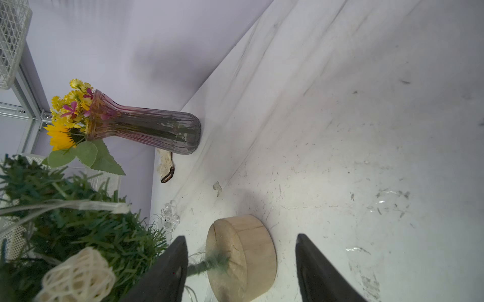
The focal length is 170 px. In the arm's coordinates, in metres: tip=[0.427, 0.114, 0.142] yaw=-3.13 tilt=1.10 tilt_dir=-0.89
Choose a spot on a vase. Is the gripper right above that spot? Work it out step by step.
Vase: at (169, 130)
Where the gripper would land: (335, 228)
Offset right in the picture ≈ -0.300 m
Offset up in the picture ≈ 0.171 m
Picture right, in the arm's axes = (cos(yaw), sin(yaw)) = (cos(-3.13), sin(-3.13)) = (-1.000, -0.012)
Picture up, in the arm's axes = (-sin(yaw), cos(yaw)) = (0.012, -1.000)
Move = offset right × picture right + offset up × picture up = -0.300 × (-1.000, -0.012) + 0.171 × (0.012, -1.000) = (0.302, -0.167) m
Target = tip + move = (0.427, 0.114) + (0.302, -0.167) = (0.729, -0.053) m
Length of the move = √(0.302² + (-0.167)²) = 0.345 m
Lined up (within 0.02 m)? 0.345 ≥ 0.02, so no
